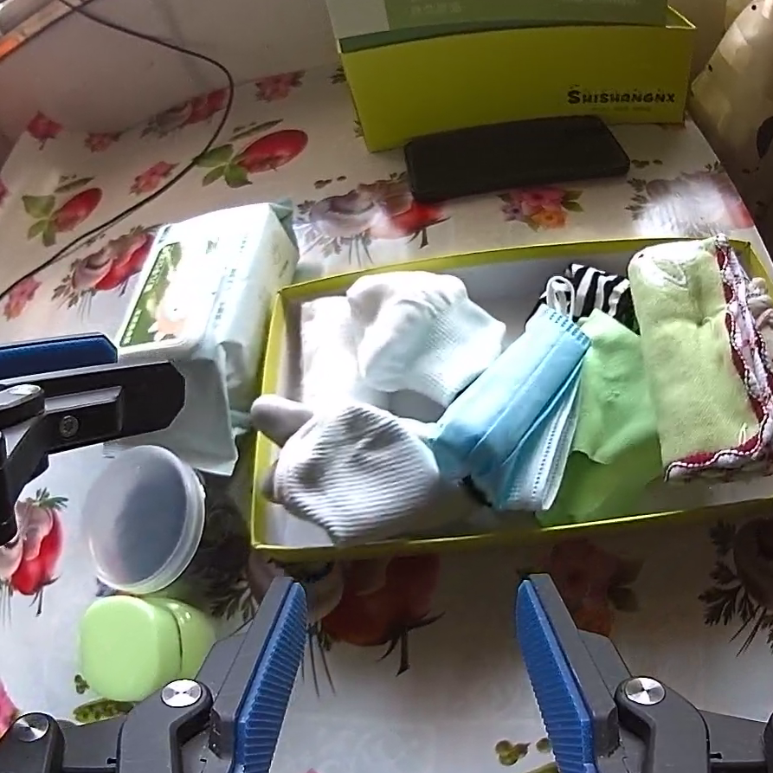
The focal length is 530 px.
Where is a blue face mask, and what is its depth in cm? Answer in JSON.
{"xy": [502, 435], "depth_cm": 19.2}
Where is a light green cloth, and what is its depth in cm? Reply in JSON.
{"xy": [704, 412], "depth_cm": 18.3}
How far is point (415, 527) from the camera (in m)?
0.22
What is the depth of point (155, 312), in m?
0.26
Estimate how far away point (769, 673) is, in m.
0.19
